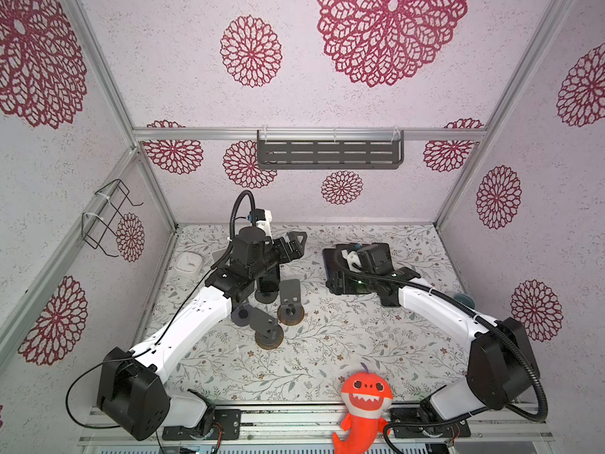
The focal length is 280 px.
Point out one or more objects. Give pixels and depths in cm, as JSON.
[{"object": "white earbuds case", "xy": [188, 261], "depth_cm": 106.7}, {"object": "grey empty phone stand", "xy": [241, 317], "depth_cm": 95.6}]
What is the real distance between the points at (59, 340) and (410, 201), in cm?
126.1
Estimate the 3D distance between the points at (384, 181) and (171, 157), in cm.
81.6
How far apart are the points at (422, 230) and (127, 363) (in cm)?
116.9
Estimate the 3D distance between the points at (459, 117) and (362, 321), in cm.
74.7
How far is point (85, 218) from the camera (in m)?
0.734
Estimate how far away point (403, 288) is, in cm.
59.5
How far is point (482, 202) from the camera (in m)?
1.017
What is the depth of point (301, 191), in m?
1.162
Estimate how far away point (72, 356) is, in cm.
71.8
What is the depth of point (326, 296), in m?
1.012
